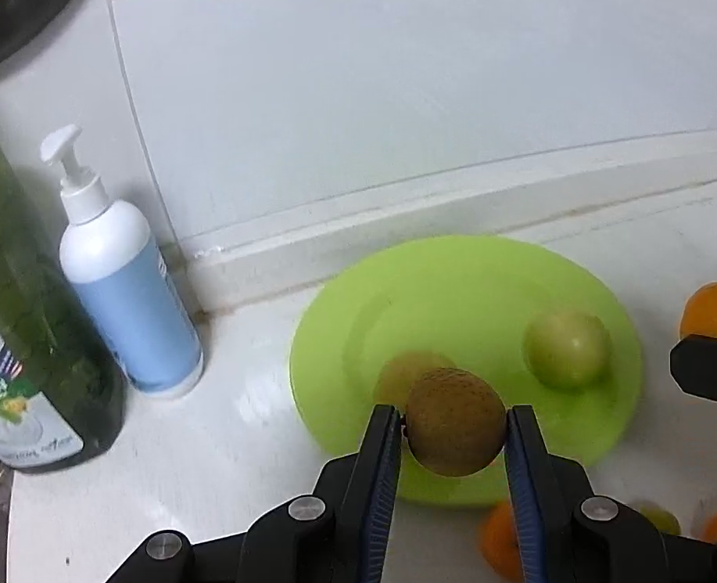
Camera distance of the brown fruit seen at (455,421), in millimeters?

About 106 mm.

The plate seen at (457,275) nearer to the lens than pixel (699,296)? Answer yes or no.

no

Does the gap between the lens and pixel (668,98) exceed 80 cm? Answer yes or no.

no

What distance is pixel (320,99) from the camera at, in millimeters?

Roughly 311 mm from the viewpoint.

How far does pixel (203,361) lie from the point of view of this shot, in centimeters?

33.6 cm.

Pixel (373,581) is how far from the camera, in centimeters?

7.3 cm or so.

